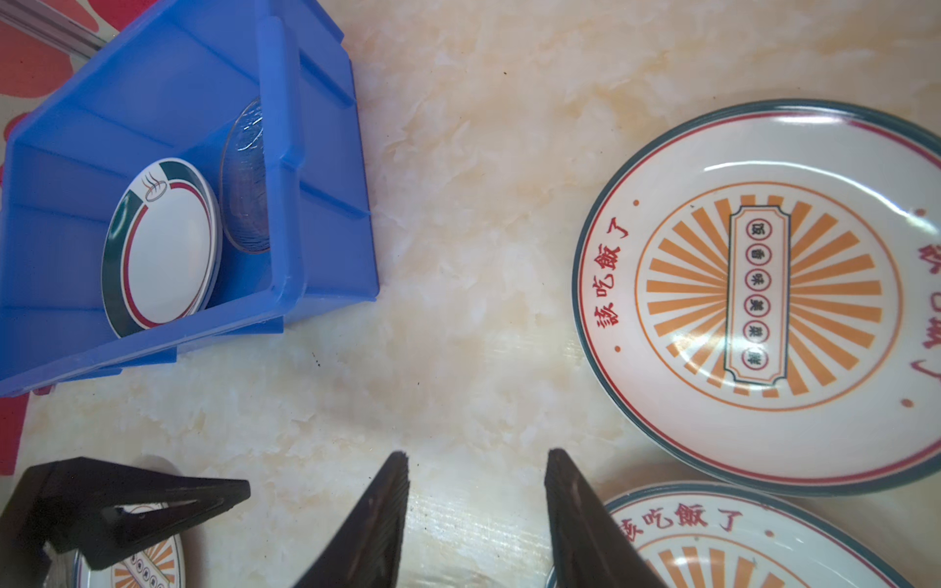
Prompt: The distance from the gripper fingertips to the blue plastic bin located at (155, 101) is what?
Response: It's 42.8cm.

Prompt: Find the gripper-frame vertical offset from the pointing axis to the white dark-banded plate located at (756, 280).
Response: About 0.9cm up.

Prompt: Horizontal alignment with the white dark-banded plate located at (756, 280) requires moving which way, left or right?
Response: Right, as far as I can tell.

Prompt: Estimate how much forward motion is left before the fingertips draw even with the white dark-banded plate located at (756, 280).
Response: Estimated 9.3cm.

